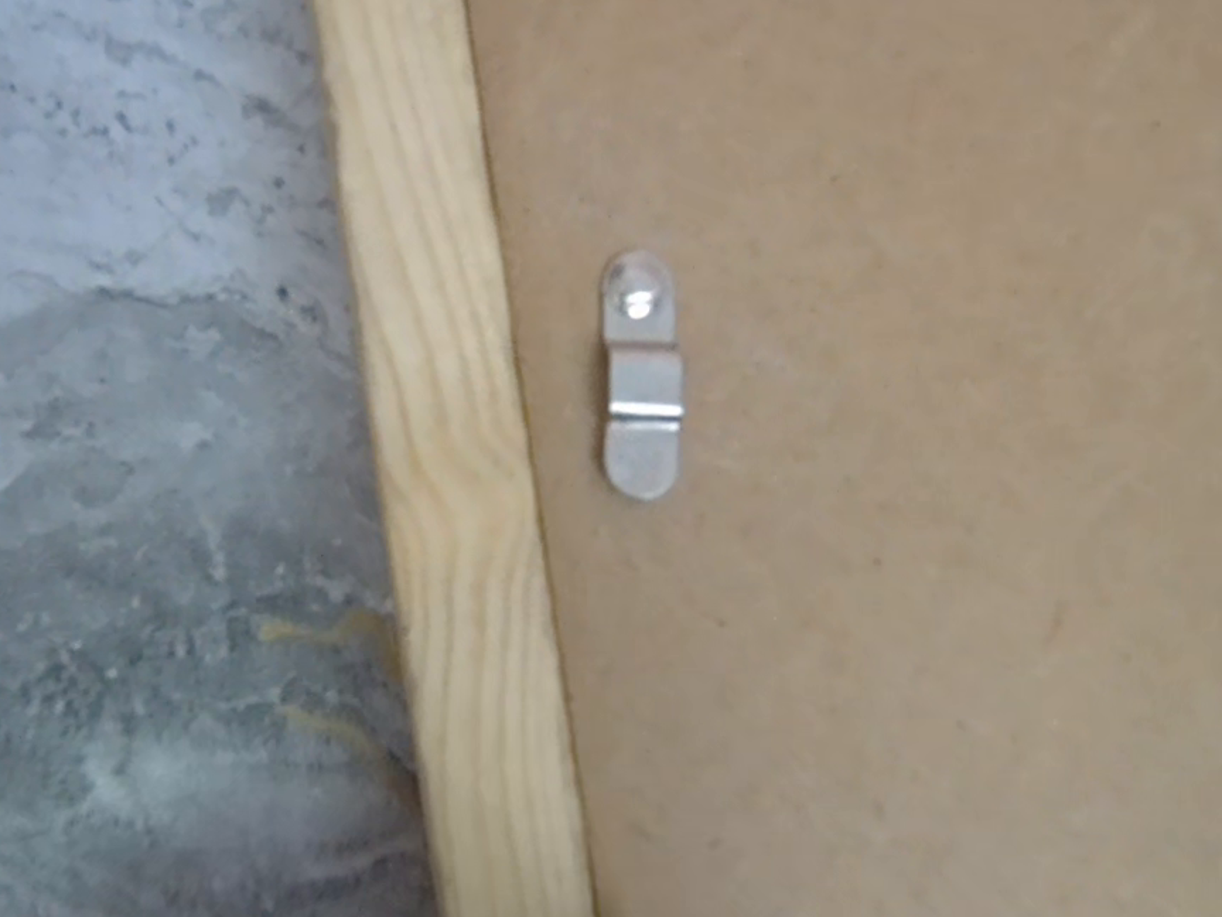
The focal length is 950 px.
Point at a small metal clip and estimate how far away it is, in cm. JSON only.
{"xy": [645, 378], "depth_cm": 10.4}
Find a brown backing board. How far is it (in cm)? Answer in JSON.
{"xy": [1193, 53], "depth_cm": 11.3}
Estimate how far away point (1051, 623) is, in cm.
11.1
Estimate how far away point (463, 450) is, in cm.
9.3
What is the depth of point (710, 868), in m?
0.106
